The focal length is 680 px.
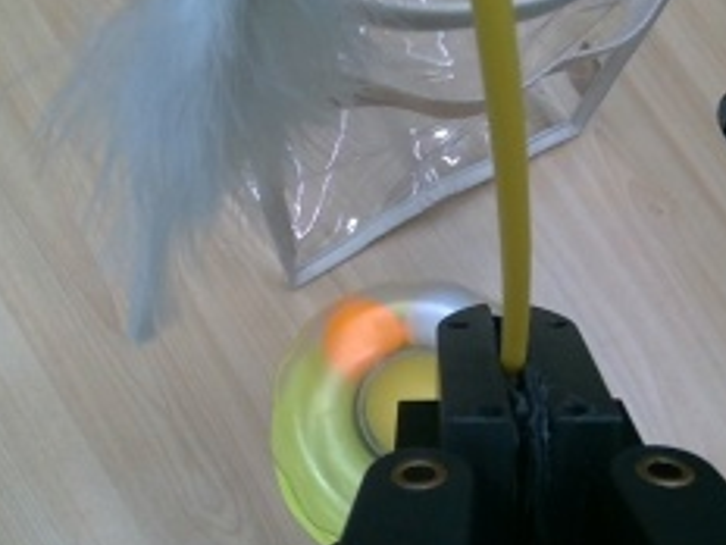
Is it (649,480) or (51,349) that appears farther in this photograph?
(51,349)

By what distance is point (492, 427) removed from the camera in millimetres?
78

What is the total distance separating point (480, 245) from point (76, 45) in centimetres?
24.7

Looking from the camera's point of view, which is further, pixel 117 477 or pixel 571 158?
pixel 571 158

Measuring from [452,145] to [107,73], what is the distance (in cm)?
19.3

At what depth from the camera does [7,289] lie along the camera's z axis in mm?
362

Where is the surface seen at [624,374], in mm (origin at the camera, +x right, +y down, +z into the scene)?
(150, 58, 373)

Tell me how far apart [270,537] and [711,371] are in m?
0.264

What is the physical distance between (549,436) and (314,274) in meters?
0.298

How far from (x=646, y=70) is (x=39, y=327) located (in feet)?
1.247

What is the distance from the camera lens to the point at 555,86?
0.412 m

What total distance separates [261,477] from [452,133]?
0.218 m

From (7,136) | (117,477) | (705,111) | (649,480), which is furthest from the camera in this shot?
(705,111)

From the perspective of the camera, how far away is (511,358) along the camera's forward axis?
95mm

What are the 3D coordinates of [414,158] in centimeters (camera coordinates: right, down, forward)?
(3.1, -6.5, 39.4)

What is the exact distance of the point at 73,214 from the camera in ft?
1.228

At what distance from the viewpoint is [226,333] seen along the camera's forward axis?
36.4cm

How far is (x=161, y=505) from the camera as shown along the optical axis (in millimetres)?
341

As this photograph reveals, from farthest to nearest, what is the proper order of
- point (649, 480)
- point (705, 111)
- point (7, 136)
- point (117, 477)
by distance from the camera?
point (705, 111), point (7, 136), point (117, 477), point (649, 480)

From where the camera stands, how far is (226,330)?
364 millimetres

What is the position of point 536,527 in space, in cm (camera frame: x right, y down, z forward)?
(2.1, 3.1, 7.8)

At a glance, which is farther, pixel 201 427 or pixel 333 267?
pixel 333 267

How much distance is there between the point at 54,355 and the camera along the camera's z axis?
0.355 m
